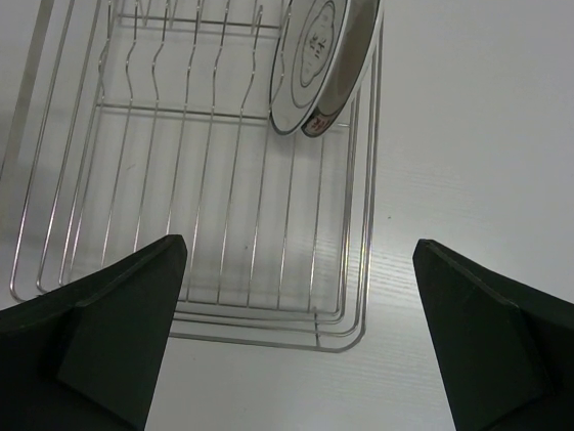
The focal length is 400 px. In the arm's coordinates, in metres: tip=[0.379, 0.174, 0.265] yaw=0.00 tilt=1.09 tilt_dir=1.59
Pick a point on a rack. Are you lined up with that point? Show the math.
Rack: at (149, 141)
Going straight down, the gripper lands at: (308, 274)
Gap right in the image: about -0.174 m
Gap up in the image: about 0.144 m
Image right, in the arm's axes = (cos(yaw), sin(yaw)) = (cos(0.00), sin(0.00)) = (1.000, 0.000)
Image up, in the arm's axes = (-sin(yaw), cos(yaw)) = (0.000, 1.000)
Move = gap right * image right + gap up * image up = -0.174 * (1.000, 0.000) + 0.144 * (0.000, 1.000) = (-0.174, 0.144) m
New position = tip + move = (0.379, 0.174) + (-0.174, 0.144) = (0.205, 0.318) m
Length of the move = sqrt((-0.174)^2 + 0.144^2) = 0.226 m
Lined up (within 0.02 m)? 0.226 >= 0.02, so no
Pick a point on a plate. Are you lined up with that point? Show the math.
Plate: at (318, 11)
Going straight down, the gripper lands at: (308, 274)
Gap right in the image: about 0.014 m
Gap up in the image: about 0.231 m
Image right, in the arm's axes = (cos(yaw), sin(yaw)) = (cos(0.00), sin(0.00)) = (1.000, 0.000)
Image up, in the arm's axes = (-sin(yaw), cos(yaw)) = (0.000, 1.000)
Move = gap right * image right + gap up * image up = 0.014 * (1.000, 0.000) + 0.231 * (0.000, 1.000) = (0.014, 0.231) m
New position = tip + move = (0.379, 0.174) + (0.014, 0.231) = (0.393, 0.405) m
Length of the move = sqrt(0.014^2 + 0.231^2) = 0.231 m
Lined up (within 0.02 m)? 0.231 >= 0.02, so no
